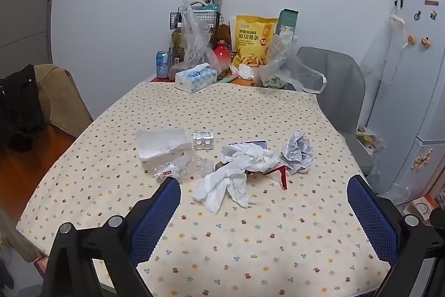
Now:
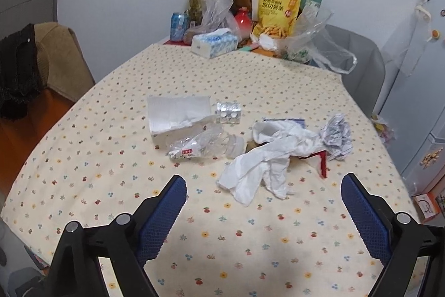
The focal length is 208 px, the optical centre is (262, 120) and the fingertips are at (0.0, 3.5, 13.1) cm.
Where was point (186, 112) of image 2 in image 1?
[168, 142]
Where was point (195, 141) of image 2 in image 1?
[173, 164]
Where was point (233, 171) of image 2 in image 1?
[203, 187]
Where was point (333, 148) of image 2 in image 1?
[294, 163]
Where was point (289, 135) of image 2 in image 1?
[246, 154]
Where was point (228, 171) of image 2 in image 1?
[199, 186]
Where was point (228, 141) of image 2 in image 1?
[200, 163]
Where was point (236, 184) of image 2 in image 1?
[205, 196]
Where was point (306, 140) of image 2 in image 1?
[265, 158]
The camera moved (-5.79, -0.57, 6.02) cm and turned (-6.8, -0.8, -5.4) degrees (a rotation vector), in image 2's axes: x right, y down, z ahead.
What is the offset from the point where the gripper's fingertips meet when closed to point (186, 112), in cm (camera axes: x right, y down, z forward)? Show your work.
Match in image 1: (168, 142)
Lens distortion: too large to triangulate
Depth ~ 26.5 cm
Right of the camera ~ -10.2 cm
Down from the camera ~ -1.0 cm
From the fingertips = (right, down, depth) - fingertips = (-10.2, -1.0, 26.5) - (0.0, 3.5, 13.1) = (-10.2, -4.5, 13.4) cm
Between the fingers? no
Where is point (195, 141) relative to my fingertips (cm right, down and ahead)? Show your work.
Match in image 1: (173, 164)
Lens distortion: too large to triangulate
Depth ~ 24.9 cm
Right of the camera ~ -8.4 cm
Down from the camera ~ 2.7 cm
From the fingertips = (right, down, depth) - fingertips = (-8.4, 2.7, 24.9) - (0.0, 3.5, 13.1) = (-8.4, -0.8, 11.8) cm
Between the fingers? no
